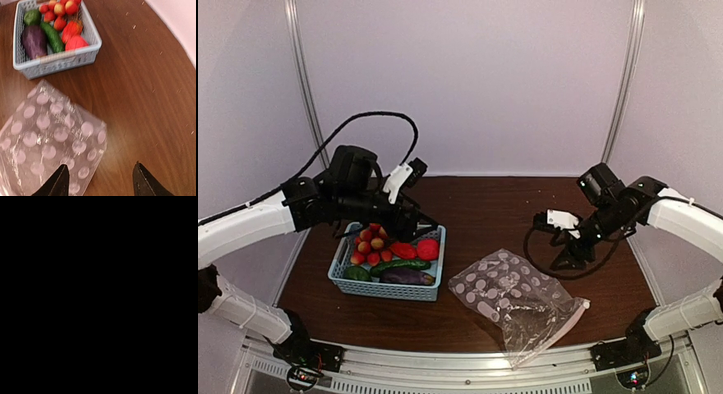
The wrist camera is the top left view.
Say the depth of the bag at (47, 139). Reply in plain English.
0.229 meters from the camera.

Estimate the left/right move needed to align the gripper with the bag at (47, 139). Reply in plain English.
0.093 meters to the left, approximately.

